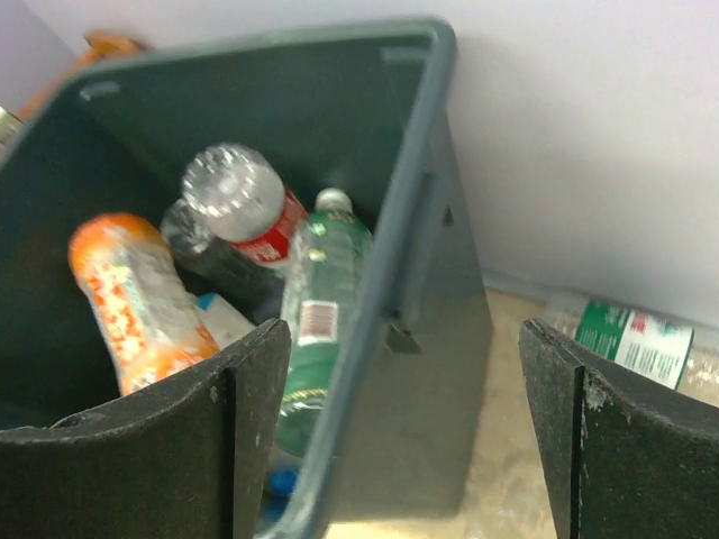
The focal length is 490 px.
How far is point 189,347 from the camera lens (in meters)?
0.305

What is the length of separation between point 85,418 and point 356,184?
32.5 centimetres

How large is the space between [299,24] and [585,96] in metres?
0.204

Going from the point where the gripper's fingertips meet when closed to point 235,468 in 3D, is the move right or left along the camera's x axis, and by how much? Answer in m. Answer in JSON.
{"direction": "left", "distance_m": 0.040}

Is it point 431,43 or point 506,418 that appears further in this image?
point 506,418

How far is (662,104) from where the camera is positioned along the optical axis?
25.7 centimetres

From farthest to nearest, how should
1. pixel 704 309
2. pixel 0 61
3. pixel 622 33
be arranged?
pixel 0 61 → pixel 704 309 → pixel 622 33

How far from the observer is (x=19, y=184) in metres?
0.360

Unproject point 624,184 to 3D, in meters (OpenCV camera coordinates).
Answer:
(0.186, -0.060, 0.324)

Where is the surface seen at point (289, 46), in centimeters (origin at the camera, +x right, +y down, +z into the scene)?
(-4.2, -13.5, 30.1)

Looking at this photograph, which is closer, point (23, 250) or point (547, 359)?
point (547, 359)

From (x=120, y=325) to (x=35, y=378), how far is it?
109mm

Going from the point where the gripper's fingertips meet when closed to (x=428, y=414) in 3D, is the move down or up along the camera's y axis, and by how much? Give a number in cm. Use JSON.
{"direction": "down", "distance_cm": 7.2}

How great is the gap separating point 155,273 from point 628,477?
333 millimetres

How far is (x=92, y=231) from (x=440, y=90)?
0.270m

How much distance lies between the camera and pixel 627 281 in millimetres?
428

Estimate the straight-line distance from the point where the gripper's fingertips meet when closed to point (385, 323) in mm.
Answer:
39

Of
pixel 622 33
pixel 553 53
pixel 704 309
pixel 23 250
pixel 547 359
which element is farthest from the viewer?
pixel 704 309

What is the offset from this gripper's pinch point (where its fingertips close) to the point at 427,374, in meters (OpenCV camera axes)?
(0.026, 0.044, 0.132)

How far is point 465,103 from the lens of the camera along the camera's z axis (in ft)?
1.088

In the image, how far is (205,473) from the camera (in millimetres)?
90

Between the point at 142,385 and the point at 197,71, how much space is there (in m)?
0.211

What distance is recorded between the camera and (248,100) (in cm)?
35.1

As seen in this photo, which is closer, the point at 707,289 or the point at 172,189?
the point at 707,289

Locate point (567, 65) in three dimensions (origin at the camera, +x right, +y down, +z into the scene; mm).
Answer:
(119, -117, 267)

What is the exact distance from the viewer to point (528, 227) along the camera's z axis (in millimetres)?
429

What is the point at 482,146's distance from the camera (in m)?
0.363
